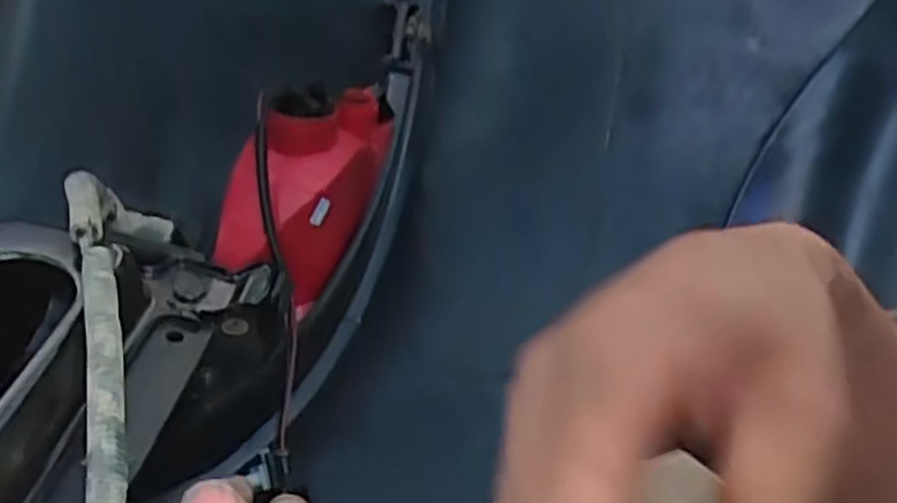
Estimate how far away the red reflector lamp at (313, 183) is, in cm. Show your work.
Edges: (372, 87), (215, 263)
Actual size ~ 13.2 cm
Size in pixels = sqrt((372 - 215)**2 + (263 - 87)**2) = 236 px
Focal length ~ 860 px
Distance from the camera = focal length * actual size / size in pixels = 860 * 13.2 / 236 = 48.1 cm
